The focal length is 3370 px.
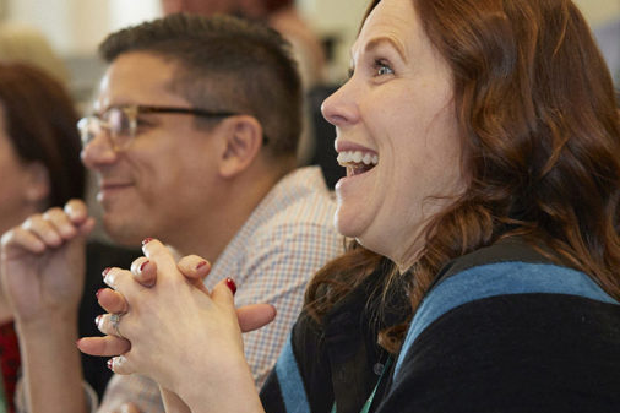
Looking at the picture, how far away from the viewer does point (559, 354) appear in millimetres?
2317

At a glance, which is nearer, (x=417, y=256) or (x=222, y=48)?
(x=417, y=256)

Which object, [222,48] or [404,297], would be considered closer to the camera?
[404,297]

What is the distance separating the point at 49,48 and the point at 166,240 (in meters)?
3.51

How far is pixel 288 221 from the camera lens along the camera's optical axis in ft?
12.2

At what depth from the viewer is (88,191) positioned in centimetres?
552

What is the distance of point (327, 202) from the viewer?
12.5ft

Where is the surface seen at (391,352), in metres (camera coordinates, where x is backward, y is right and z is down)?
(-2.64, 0.06, 0.11)

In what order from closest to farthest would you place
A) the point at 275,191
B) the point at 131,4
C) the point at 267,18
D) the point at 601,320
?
the point at 601,320, the point at 275,191, the point at 267,18, the point at 131,4

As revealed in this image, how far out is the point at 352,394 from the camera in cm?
270

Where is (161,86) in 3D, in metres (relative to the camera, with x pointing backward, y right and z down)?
(-4.14, -0.18, -0.15)

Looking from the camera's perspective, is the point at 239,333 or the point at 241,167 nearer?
the point at 239,333

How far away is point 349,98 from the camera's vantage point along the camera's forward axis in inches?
105

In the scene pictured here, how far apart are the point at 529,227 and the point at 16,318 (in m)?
1.61

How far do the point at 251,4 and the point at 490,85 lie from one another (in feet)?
21.5

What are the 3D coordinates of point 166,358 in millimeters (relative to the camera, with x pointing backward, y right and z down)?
(-2522, -108, 114)

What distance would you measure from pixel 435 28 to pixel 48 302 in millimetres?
1435

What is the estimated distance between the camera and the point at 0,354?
4678mm

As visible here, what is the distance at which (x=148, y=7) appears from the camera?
16629 millimetres

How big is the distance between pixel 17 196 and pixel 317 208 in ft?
4.16

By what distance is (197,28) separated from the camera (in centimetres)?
419

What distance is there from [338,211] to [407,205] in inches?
3.8

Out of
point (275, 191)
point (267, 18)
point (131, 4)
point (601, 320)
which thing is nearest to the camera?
point (601, 320)
